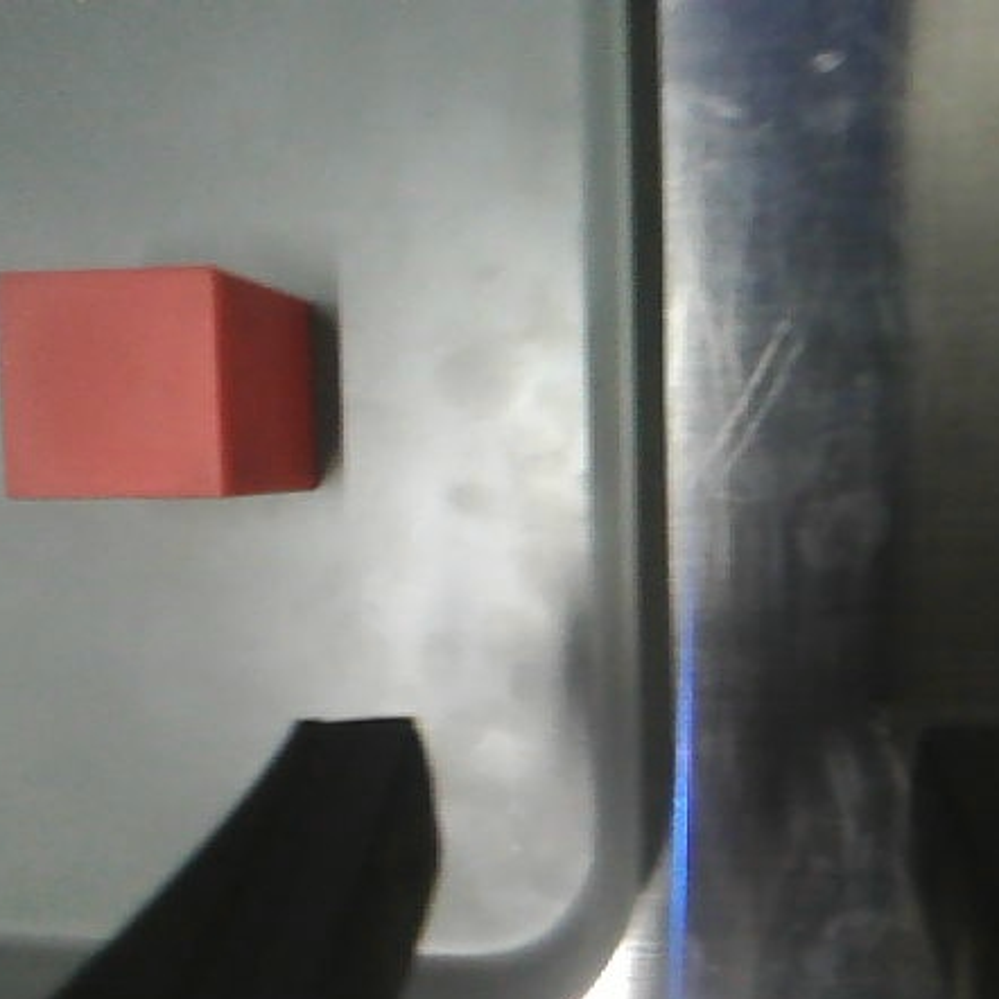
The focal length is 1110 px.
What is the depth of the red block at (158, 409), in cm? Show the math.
Real span ≈ 3.4 cm
Opposite edges: (154, 270), (161, 496)
Apparent span = √((161 − 154)² + (496 − 270)²) = 226 px
Depth = focal length × real span ÷ apparent span = 1110 × 3.4 ÷ 226 = 16.7 cm
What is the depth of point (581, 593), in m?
0.200
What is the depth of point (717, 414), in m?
0.199
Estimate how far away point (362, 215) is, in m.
0.206
